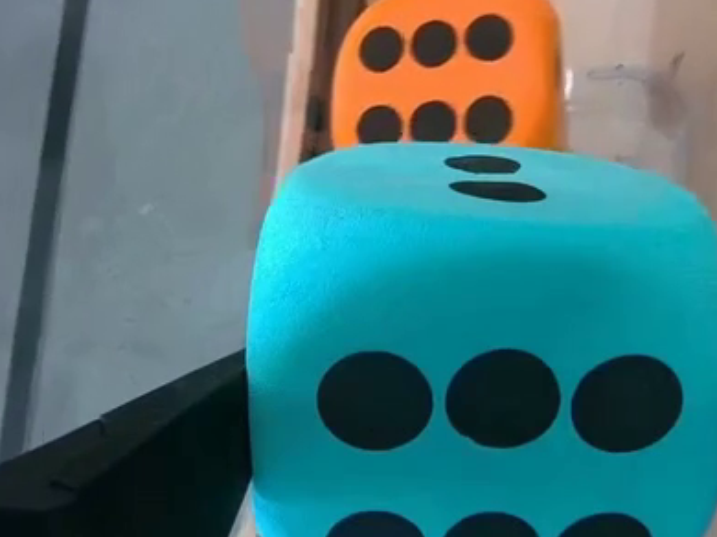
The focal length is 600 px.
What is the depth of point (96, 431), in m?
0.07
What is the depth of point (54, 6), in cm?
147.2
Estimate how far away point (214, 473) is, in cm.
8.4
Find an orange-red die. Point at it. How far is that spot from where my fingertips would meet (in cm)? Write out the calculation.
Where the fingertips would meet: pixel (492, 367), depth ≈ 11.0 cm
Orange-red die: pixel (447, 68), depth ≈ 20.1 cm
Ahead = object depth − fingertip depth = 20.1 − 11.0 = 9.1 cm
Right of the fingertips ≈ -0.7 cm
Down from the fingertips ≈ -8.5 cm
Distance = √(ahead² + right² + down²) = √(9.1² + (-0.7)² + (-8.5)²) = 12.5 cm
